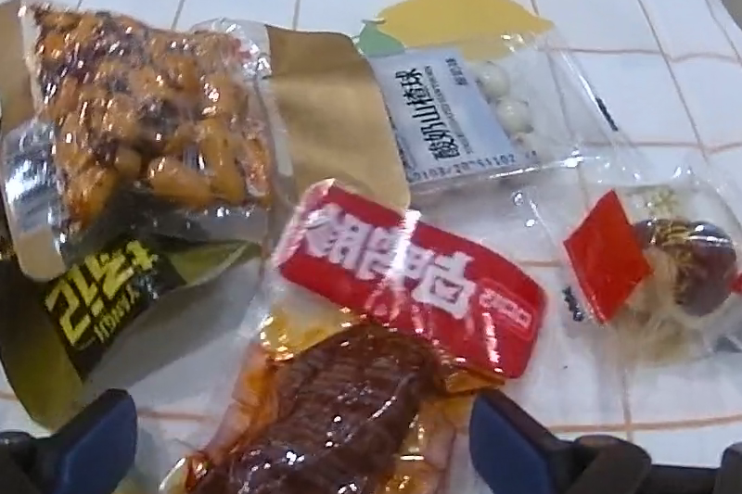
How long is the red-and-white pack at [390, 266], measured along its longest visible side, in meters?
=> 0.065 m
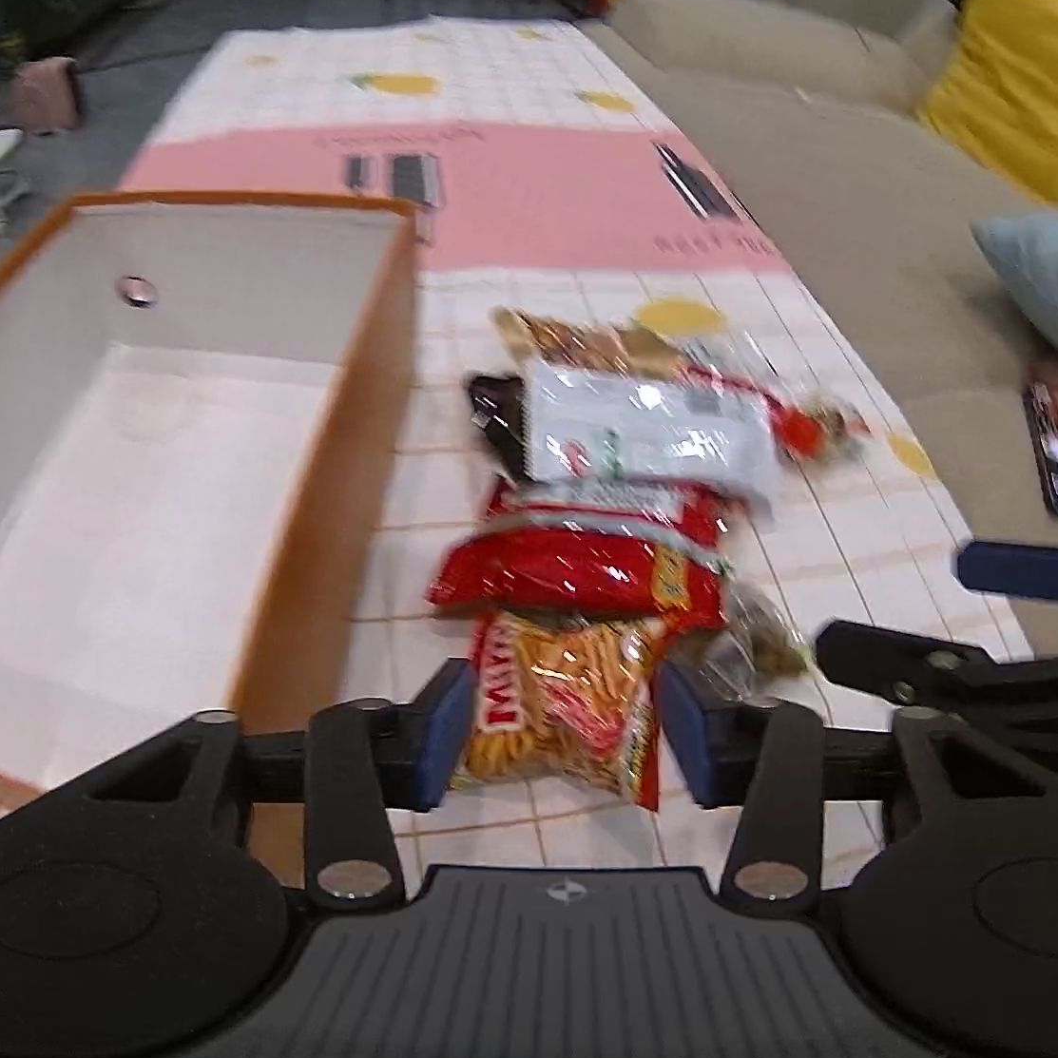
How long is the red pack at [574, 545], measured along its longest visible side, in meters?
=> 0.118 m
